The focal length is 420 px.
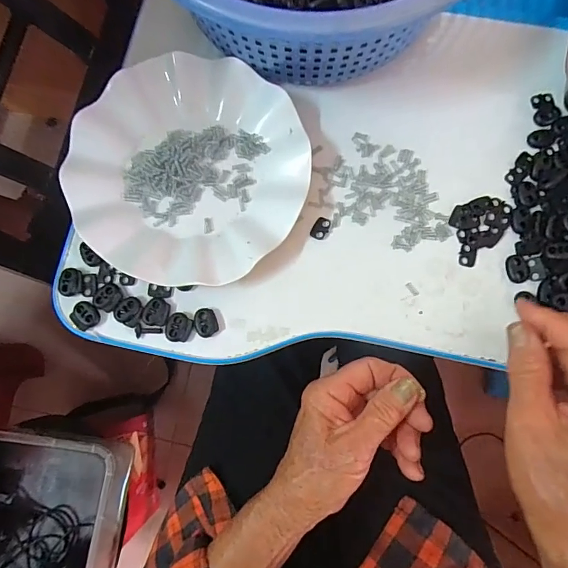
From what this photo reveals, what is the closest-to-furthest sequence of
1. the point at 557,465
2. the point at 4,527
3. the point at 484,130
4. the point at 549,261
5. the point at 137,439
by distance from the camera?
1. the point at 557,465
2. the point at 549,261
3. the point at 484,130
4. the point at 4,527
5. the point at 137,439

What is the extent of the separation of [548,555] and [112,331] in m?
0.31

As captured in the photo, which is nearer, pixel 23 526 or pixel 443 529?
pixel 443 529

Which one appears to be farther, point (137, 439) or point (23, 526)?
point (137, 439)

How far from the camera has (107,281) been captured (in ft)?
1.06

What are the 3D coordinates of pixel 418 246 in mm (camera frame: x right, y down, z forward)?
(104, -29, 325)

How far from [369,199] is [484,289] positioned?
4.37 inches

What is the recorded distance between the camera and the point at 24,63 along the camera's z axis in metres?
0.45

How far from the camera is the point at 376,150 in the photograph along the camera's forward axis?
13.42 inches

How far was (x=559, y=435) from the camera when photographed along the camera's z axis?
0.746 ft

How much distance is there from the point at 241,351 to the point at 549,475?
20.2cm

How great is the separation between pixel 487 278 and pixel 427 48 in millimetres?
204

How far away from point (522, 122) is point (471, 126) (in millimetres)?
40

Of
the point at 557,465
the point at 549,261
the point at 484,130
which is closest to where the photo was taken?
the point at 557,465

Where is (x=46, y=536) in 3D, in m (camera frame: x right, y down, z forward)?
(-0.324, 0.344, 0.574)

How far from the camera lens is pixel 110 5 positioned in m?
0.53

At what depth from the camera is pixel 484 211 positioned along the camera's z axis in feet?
1.08

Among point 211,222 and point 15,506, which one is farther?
point 15,506

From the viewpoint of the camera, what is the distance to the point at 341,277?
1.060 feet

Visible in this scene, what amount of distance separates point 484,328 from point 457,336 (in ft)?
0.07

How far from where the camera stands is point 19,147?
45.0 centimetres

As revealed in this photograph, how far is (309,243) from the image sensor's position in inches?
12.88

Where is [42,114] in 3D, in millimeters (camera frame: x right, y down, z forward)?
(-269, -189, 469)
